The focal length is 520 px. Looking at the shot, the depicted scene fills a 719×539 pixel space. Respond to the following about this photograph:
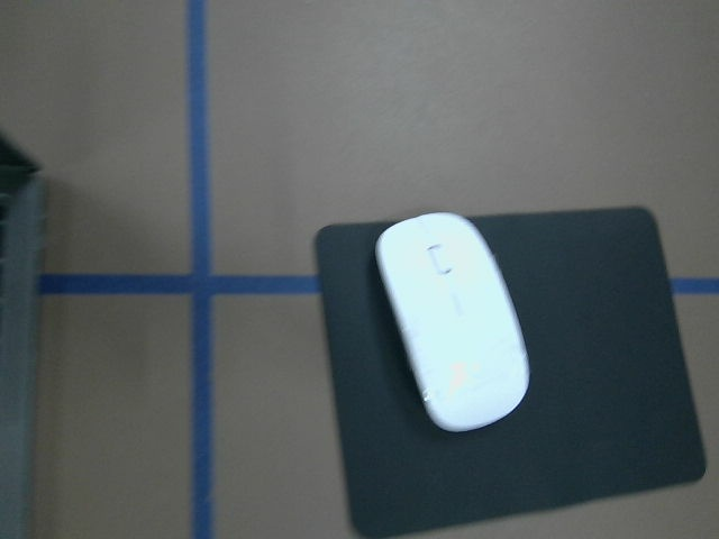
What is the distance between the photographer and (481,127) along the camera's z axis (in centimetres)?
31.1

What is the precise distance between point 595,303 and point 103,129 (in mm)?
289

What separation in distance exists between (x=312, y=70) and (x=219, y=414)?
194mm

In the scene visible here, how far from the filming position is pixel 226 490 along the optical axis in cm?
25.6

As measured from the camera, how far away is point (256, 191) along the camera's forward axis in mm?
280

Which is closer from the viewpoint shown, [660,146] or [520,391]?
[520,391]

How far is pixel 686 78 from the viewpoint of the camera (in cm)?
34.2

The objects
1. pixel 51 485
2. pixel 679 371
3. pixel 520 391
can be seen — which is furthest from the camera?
pixel 679 371

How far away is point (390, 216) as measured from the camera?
291 mm

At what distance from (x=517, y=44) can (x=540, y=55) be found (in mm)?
17

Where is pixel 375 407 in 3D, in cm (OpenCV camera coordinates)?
(0.9, 7.1, 27.3)

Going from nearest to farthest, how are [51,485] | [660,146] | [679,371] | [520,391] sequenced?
1. [51,485]
2. [520,391]
3. [679,371]
4. [660,146]

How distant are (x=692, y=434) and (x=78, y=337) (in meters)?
0.342

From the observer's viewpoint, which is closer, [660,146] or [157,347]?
[157,347]

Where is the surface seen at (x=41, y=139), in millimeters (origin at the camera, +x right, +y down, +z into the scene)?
(-162, -67, 264)

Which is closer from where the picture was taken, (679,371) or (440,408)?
(440,408)

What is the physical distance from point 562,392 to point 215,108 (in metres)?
0.249

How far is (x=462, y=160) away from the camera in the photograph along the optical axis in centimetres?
30.5

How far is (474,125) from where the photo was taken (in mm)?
310

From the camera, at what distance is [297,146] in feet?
0.945

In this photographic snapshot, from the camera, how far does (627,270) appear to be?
0.312 meters

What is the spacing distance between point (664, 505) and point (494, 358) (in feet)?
0.431

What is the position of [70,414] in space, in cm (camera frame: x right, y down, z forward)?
(-13.7, 6.8, 24.7)
